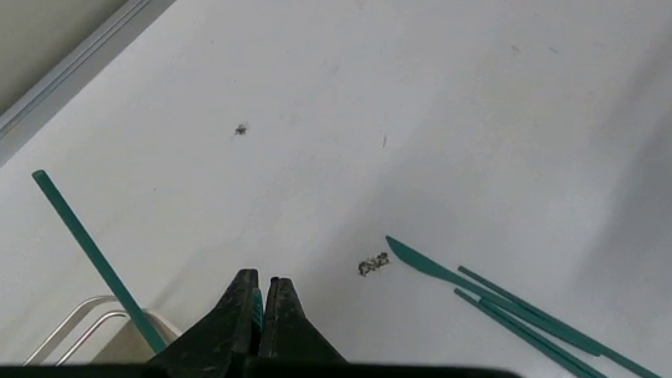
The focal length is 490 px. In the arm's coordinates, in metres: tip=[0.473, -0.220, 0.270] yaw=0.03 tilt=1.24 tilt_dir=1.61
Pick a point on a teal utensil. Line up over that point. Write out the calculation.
Teal utensil: pixel (607, 352)
Where the gripper would land: (281, 363)
Gap right in the picture ≈ 0.261 m
Gap up in the picture ≈ 0.010 m
Picture right, in the arm's axes = (cos(yaw), sin(yaw)) = (cos(0.03), sin(0.03)) = (1.000, 0.030)
Picture up, in the arm's axes = (-sin(yaw), cos(yaw)) = (-0.030, 1.000)
Move = gap right × picture right + gap up × picture up = 0.261 × (1.000, 0.030) + 0.010 × (-0.030, 1.000) = (0.261, 0.018) m
New position = tip + move = (0.473, -0.220) + (0.261, 0.018) = (0.734, -0.202) m
Length of the move = √(0.261² + 0.018²) = 0.262 m
Lined up to begin with (within 0.02 m)? 0.262 ≥ 0.02, so no
